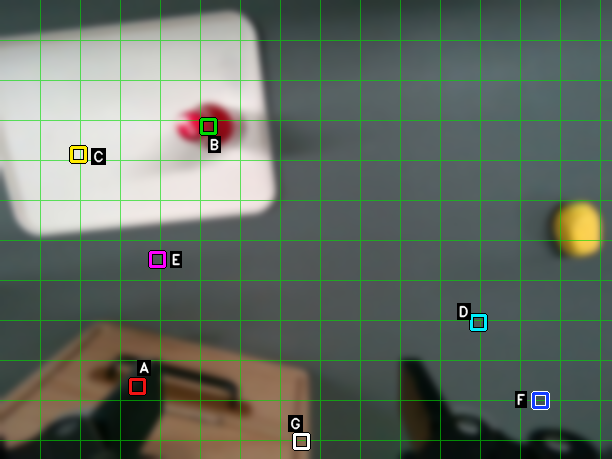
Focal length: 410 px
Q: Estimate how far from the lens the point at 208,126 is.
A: approx. 38.5 cm
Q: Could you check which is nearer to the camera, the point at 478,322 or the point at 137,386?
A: the point at 137,386
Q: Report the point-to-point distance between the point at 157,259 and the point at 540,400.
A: approx. 65.8 cm
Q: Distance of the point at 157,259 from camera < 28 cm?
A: no
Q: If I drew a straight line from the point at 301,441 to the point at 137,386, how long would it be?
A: approx. 43.1 cm
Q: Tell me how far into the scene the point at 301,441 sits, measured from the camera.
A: approx. 49.1 cm
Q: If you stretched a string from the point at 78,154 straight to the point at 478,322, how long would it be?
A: approx. 64.5 cm
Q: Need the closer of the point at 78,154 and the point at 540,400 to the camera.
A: the point at 78,154
